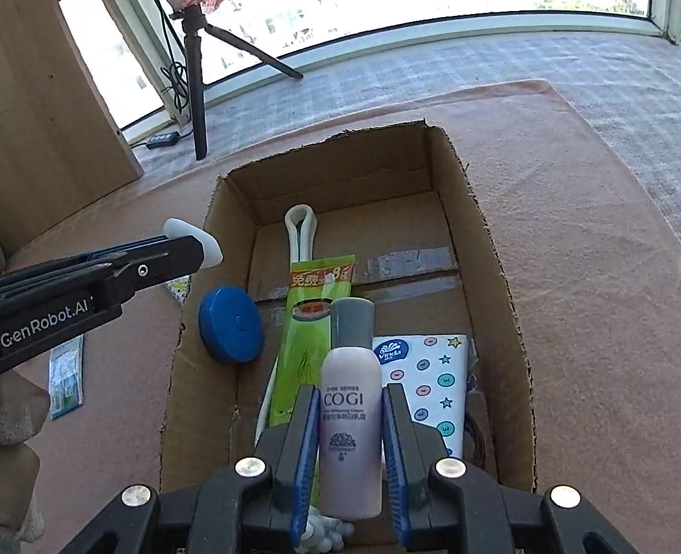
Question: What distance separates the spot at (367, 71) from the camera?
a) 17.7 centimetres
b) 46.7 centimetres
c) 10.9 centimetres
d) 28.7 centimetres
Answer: b) 46.7 centimetres

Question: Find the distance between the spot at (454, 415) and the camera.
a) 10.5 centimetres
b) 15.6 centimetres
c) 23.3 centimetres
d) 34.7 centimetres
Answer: b) 15.6 centimetres

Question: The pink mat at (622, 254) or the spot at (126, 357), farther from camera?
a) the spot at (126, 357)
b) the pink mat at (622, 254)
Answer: a) the spot at (126, 357)

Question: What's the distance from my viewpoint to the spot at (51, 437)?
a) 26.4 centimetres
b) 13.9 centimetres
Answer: a) 26.4 centimetres

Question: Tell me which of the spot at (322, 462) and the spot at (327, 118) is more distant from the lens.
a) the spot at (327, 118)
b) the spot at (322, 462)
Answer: a) the spot at (327, 118)

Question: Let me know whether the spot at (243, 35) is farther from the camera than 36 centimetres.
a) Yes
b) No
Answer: a) Yes

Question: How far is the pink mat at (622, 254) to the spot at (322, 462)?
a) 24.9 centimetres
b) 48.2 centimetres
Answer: a) 24.9 centimetres

